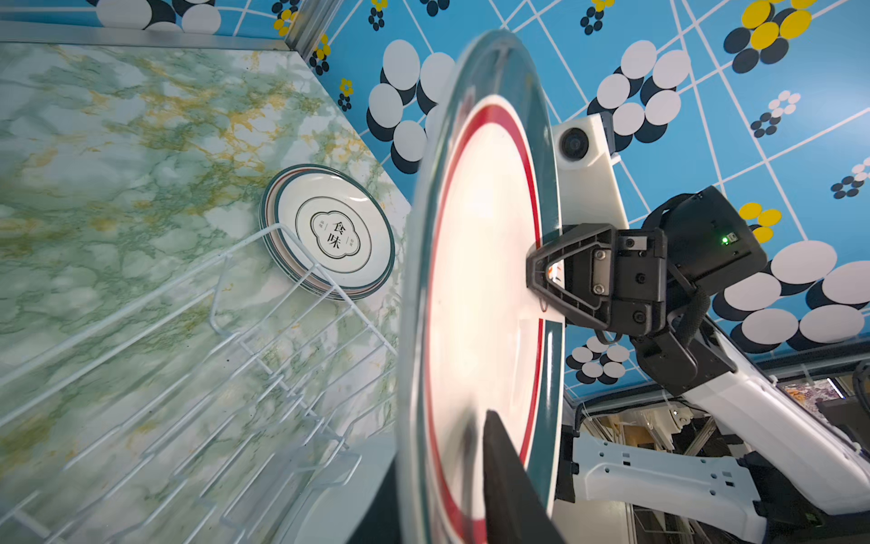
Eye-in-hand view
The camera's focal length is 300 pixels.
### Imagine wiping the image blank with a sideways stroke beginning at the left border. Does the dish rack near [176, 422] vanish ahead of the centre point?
Yes.

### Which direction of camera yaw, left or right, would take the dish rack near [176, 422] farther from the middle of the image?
Right.

